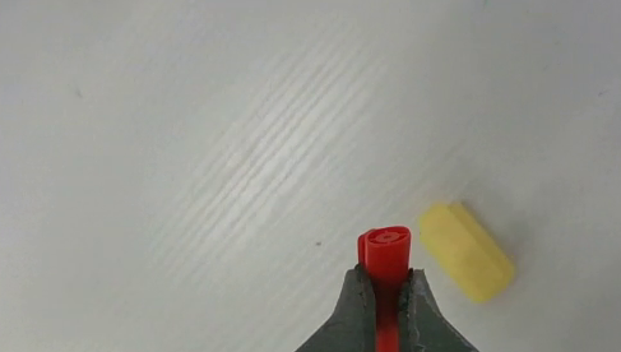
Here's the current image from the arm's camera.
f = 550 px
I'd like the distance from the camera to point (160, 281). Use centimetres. 26.7 centimetres
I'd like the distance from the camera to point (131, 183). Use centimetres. 27.1 centimetres
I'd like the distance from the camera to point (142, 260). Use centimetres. 26.9 centimetres
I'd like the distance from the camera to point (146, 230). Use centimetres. 26.9 centimetres
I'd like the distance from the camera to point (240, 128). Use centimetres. 25.6 centimetres
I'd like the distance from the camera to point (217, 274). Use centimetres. 25.8 centimetres
